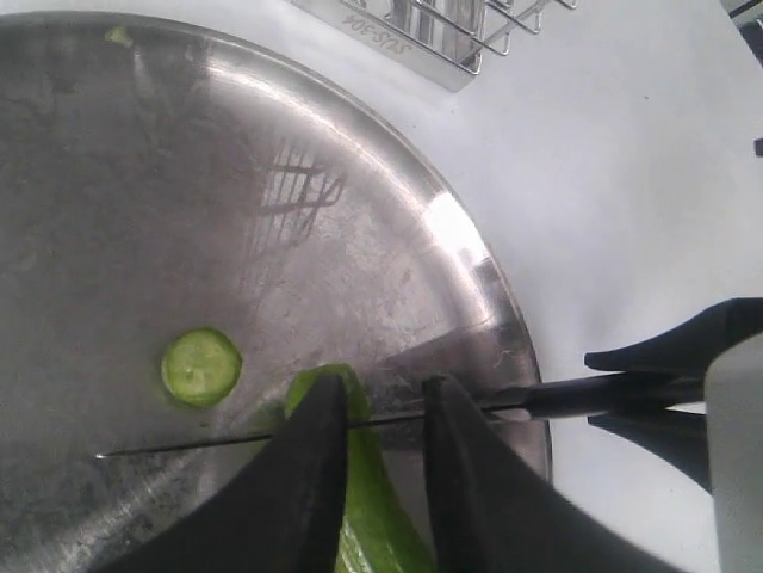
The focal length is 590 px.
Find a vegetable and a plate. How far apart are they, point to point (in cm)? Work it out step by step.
Vegetable: pixel (203, 361), depth: about 16.6 cm
Plate: pixel (192, 182), depth: about 19.3 cm
Difference in the image plane: about 5.5 cm
Depth difference = 19.3 - 16.6 = 2.7 cm
Straight-line distance = sqrt(difference in the image plane^2 + depth difference^2) = sqrt(5.5^2 + 2.7^2) = 6.1 cm
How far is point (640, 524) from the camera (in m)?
0.281
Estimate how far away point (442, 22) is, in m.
0.303
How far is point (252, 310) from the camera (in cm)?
19.1
